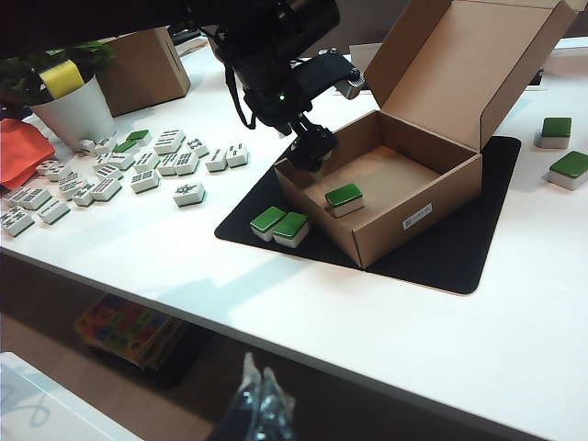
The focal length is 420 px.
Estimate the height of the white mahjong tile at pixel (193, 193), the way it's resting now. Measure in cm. 2.3
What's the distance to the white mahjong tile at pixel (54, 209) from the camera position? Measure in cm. 76.0
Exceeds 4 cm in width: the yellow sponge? Yes.
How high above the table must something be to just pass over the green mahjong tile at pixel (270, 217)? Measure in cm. 2.6
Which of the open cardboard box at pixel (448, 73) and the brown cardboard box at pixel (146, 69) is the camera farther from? brown cardboard box
